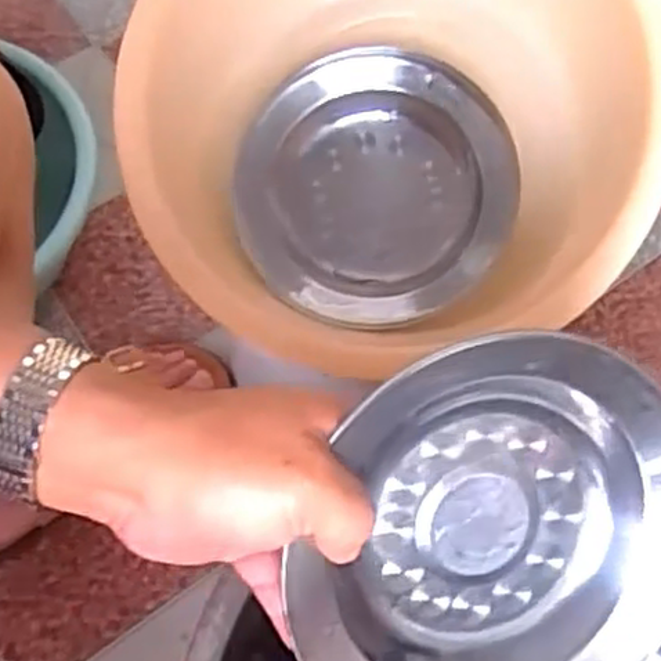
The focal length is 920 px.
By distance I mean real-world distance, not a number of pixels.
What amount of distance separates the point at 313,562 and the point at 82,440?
0.116m

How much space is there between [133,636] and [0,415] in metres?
0.491

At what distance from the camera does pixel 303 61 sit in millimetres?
660

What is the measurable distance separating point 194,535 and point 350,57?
38.6 cm

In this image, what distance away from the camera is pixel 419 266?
2.028ft

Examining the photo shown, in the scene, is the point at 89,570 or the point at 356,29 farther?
the point at 89,570

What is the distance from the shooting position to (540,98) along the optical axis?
62.0 centimetres

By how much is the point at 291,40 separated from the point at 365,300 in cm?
19.8

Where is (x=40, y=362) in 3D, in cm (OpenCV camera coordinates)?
(-10.7, 1.2, 34.3)

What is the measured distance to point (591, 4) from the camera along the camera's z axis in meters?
0.574

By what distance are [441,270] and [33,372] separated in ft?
1.091

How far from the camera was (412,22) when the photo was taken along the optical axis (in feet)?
2.128

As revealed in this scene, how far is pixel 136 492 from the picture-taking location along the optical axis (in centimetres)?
34.3

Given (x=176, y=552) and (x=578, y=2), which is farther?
(x=578, y=2)

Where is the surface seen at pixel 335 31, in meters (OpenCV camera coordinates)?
(0.004, -0.219, 0.661)

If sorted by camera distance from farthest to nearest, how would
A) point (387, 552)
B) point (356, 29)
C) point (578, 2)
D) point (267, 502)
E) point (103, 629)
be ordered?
point (103, 629) → point (356, 29) → point (578, 2) → point (387, 552) → point (267, 502)

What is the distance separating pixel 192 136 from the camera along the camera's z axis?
610 mm

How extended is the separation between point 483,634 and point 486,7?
41.0 centimetres

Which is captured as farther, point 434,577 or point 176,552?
point 434,577

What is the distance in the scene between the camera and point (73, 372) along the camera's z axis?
13.50 inches

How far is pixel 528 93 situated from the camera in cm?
62.5

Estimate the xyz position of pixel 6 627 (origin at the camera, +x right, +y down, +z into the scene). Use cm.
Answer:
(-26.4, 24.0, 77.0)

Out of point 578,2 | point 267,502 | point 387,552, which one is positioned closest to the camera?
point 267,502
